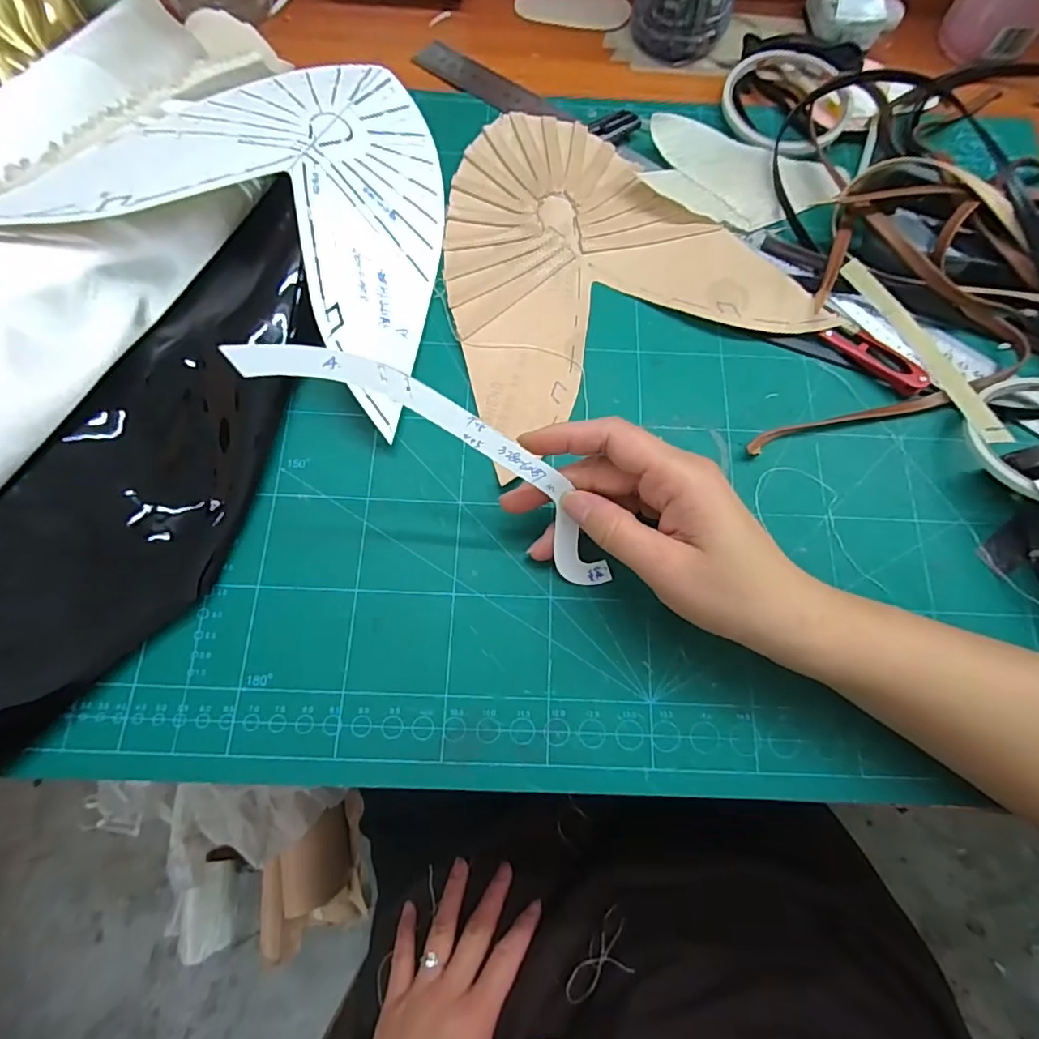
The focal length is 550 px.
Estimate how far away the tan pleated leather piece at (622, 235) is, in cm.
33.9
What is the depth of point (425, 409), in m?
0.25
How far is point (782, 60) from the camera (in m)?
0.38
